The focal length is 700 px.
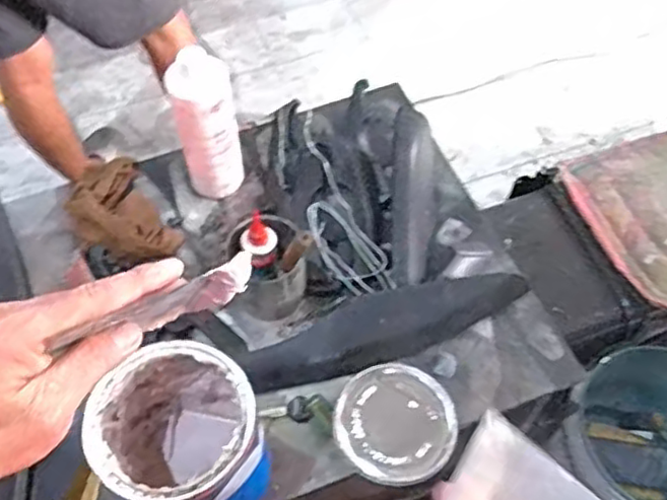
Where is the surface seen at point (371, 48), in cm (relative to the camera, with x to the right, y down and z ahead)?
(12.9, -69.8, 241.4)

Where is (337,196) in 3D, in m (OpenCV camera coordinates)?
(0.006, -0.083, 1.071)

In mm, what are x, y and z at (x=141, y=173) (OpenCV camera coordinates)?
(-317, -126, 1146)

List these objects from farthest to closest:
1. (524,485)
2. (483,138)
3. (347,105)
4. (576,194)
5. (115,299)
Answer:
(483,138)
(576,194)
(347,105)
(524,485)
(115,299)

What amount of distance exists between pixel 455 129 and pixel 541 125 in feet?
0.99

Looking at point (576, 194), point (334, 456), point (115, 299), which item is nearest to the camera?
point (115, 299)

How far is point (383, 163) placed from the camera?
1144 mm

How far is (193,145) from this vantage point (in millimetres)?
992

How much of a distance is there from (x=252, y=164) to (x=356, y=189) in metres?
0.20

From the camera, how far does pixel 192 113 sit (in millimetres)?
949

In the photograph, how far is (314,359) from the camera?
36.19 inches

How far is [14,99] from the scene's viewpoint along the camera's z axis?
147.8 centimetres

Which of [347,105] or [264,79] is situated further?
[264,79]

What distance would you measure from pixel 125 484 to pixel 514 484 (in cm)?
39.3

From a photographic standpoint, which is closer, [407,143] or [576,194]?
[407,143]

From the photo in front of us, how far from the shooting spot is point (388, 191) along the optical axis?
109.8cm

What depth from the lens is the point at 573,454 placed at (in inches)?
51.52

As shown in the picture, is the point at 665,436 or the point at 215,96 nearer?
the point at 215,96

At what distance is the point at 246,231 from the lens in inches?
36.85

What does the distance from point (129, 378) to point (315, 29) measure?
1995mm

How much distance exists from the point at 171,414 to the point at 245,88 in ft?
5.17

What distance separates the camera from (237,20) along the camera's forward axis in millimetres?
2491

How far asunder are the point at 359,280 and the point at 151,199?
1.200 ft
